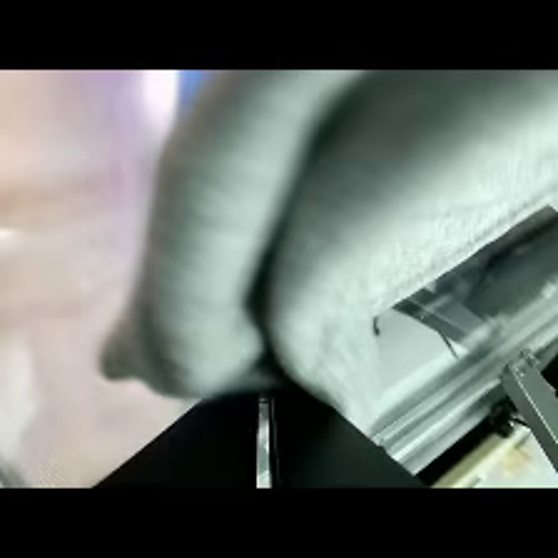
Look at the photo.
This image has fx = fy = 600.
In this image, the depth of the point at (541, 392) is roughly 0.456 m.
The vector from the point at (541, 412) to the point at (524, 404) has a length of 0.013 m.
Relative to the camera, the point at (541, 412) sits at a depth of 0.447 m.
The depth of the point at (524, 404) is 0.451 m.
